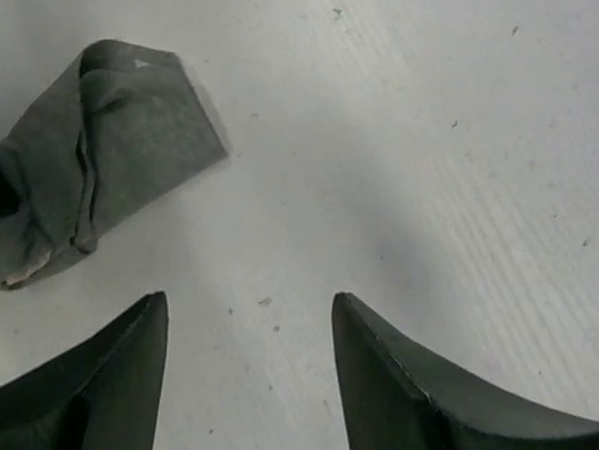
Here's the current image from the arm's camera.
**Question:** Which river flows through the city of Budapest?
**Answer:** The Danube.

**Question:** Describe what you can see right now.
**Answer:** A crumpled, folded dark grey cloth lies at the upper left of a pale, marked surface, with my two dark gripper fingers at the bottom.

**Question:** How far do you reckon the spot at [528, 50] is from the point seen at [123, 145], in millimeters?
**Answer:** 220 millimeters

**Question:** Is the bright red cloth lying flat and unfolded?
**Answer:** No, the cloth is dark grey and folded.

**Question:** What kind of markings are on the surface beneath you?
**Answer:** It has small dark specks and faint diagonal streaks.

